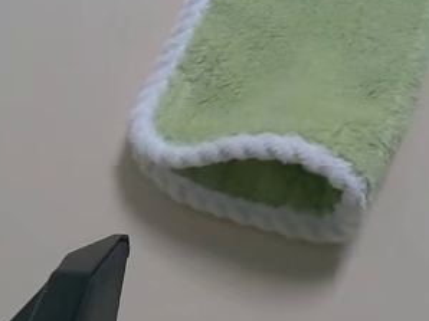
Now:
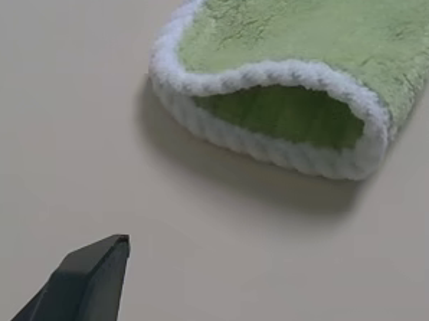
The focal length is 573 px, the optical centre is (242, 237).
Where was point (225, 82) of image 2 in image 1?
[203, 156]
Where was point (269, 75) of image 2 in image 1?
[246, 150]
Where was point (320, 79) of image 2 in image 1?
[296, 154]
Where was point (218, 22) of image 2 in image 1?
[193, 85]
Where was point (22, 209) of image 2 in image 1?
[7, 288]
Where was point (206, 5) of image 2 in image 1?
[181, 68]
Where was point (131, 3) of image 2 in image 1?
[105, 67]
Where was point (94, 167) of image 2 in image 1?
[77, 240]
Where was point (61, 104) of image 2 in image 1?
[40, 176]
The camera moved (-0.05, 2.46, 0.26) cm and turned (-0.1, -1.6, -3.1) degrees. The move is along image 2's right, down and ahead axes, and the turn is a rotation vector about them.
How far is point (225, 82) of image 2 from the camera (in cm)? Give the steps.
In image 1: (203, 156)
Lens distortion: small
With the camera's turn undone = (203, 156) rotated by (0.1, 1.6, 3.1) degrees = (223, 154)
Parallax in y = 154 − 82 = 72 px
Pixels from centre = 154 − 237 = -83 px
Depth = (focal length × move down − pixels from centre × move ahead) ÷ parallax = (573 × 2.46 − (-83) × 0.26) ÷ 72 = (1409.58 − (-21.58)) ÷ 72 = 1431.16 ÷ 72 = 19.9 cm
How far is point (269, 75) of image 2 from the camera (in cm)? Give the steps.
In image 1: (246, 150)
Lens distortion: small
With the camera's turn undone = (246, 150) rotated by (0.1, 1.6, 3.1) degrees = (267, 150)
Parallax in y = 150 − 75 = 75 px
Pixels from centre = 150 − 237 = -87 px
Depth = (focal length × move down − pixels from centre × move ahead) ÷ parallax = (573 × 2.46 − (-87) × 0.26) ÷ 75 = (1409.58 − (-22.62)) ÷ 75 = 1432.2 ÷ 75 = 19.1 cm
